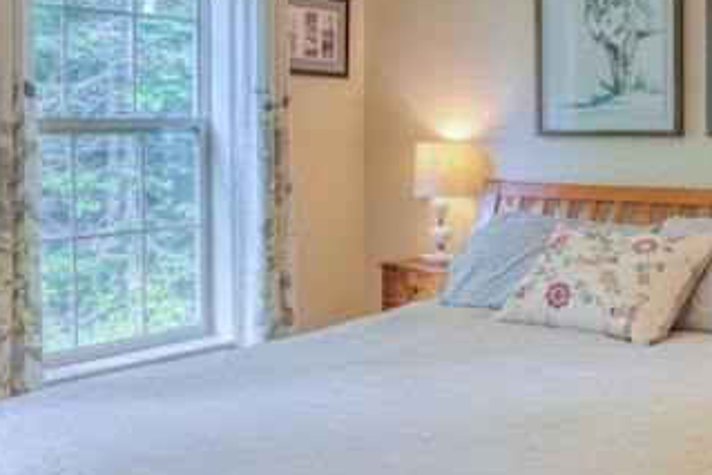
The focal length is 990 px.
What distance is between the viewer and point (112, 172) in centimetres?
379

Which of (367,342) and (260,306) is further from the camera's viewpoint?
(260,306)

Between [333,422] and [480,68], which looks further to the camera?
[480,68]

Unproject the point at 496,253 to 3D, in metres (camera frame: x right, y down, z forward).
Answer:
(0.49, 0.05, 3.43)

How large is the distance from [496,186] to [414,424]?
2114 mm

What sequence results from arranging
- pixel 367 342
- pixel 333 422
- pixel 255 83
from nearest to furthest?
pixel 333 422, pixel 367 342, pixel 255 83

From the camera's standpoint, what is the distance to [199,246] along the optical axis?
4087 millimetres

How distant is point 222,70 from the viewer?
3.99 m

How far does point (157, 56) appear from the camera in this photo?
12.8ft

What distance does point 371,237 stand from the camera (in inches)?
182

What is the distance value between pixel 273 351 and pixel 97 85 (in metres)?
1.44

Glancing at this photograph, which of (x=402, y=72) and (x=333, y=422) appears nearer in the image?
(x=333, y=422)

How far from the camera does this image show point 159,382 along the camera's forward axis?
247 centimetres

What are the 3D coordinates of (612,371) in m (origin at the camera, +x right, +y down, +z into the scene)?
(0.64, 0.33, 2.43)

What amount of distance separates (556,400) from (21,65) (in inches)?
80.7

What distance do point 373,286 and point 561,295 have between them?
1.79 metres

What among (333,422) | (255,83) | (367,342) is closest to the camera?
(333,422)

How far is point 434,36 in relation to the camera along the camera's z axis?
431 centimetres

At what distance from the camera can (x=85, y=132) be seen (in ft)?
12.1

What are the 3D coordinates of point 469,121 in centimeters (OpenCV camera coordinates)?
(49, -50, 421)

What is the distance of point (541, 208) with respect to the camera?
12.6ft

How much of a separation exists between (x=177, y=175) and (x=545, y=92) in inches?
58.8

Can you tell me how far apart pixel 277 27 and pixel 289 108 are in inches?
12.9
